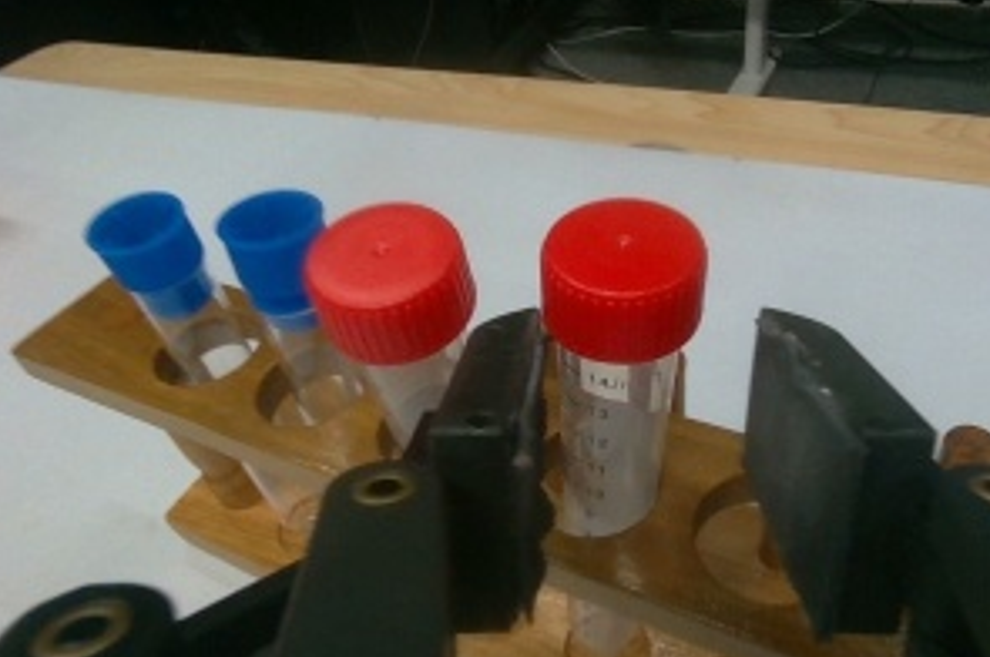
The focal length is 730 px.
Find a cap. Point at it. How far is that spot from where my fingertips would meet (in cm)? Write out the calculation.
Where the fingertips would meet: at (633, 390), depth ≈ 11.2 cm
Cap: at (622, 246), depth ≈ 8.0 cm
Forward = object depth - fingertip depth = 8.0 - 11.2 = -3.2 cm
Right of the fingertips ≈ -0.4 cm
Down from the fingertips ≈ -1.8 cm
Straight-line distance = √(forward² + right² + down²) = √((-3.2)² + (-0.4)² + (-1.8)²) = 3.7 cm
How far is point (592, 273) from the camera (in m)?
0.077
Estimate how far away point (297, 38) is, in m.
1.507
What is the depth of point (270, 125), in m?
0.411
